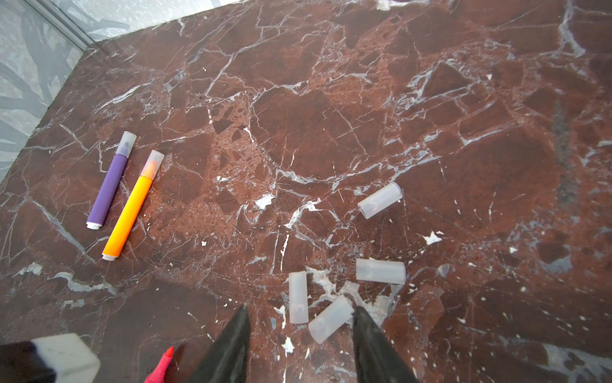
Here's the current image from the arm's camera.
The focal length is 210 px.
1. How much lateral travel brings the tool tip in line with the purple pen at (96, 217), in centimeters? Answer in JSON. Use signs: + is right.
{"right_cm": -26.1}
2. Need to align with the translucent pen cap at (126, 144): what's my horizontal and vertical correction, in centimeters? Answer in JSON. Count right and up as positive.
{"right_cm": -25.7, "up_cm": 0.6}
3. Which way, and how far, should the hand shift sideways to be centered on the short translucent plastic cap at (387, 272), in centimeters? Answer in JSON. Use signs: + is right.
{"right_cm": 6.6}
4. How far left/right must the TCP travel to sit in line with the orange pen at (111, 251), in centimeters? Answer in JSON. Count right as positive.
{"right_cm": -21.7}
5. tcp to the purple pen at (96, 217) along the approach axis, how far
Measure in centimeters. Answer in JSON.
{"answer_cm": 16.8}
